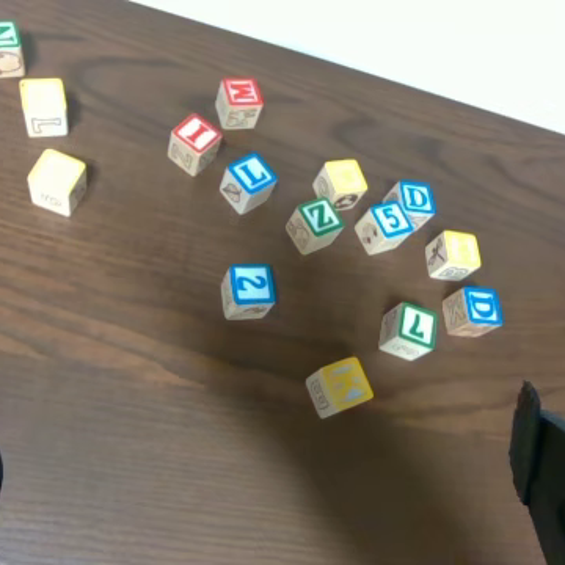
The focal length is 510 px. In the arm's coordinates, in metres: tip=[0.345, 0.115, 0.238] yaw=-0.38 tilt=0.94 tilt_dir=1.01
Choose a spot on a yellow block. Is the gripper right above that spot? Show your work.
Yellow block: pixel (43, 93)
Spot straight below the gripper: (153, 526)
Gap right in the image ≈ -0.112 m
Gap up in the image ≈ 0.286 m
Image right, in the arm's axes = (cos(yaw), sin(yaw)) = (cos(-0.38), sin(-0.38)) = (0.929, -0.371)
Image up, in the arm's axes = (-sin(yaw), cos(yaw)) = (0.371, 0.929)
Move = gap right · image right + gap up · image up = -0.112 · (0.929, -0.371) + 0.286 · (0.371, 0.929) = (0.002, 0.307) m
New position = tip + move = (0.345, 0.115) + (0.002, 0.307) = (0.347, 0.422) m
Length of the move = √(0.002² + 0.307²) = 0.307 m
Lined up (within 0.02 m)? 0.307 ≥ 0.02, so no
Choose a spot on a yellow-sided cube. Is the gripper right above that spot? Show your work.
Yellow-sided cube: pixel (339, 390)
Spot straight below the gripper: (153, 526)
Gap right in the image ≈ 0.113 m
Gap up in the image ≈ 0.083 m
Image right, in the arm's axes = (cos(yaw), sin(yaw)) = (cos(-0.38), sin(-0.38)) = (0.929, -0.371)
Image up, in the arm's axes = (-sin(yaw), cos(yaw)) = (0.371, 0.929)
Move = gap right · image right + gap up · image up = 0.113 · (0.929, -0.371) + 0.083 · (0.371, 0.929) = (0.136, 0.035) m
New position = tip + move = (0.345, 0.115) + (0.136, 0.035) = (0.481, 0.150) m
Length of the move = √(0.136² + 0.035²) = 0.140 m
Lined up (within 0.02 m)? 0.140 ≥ 0.02, so no
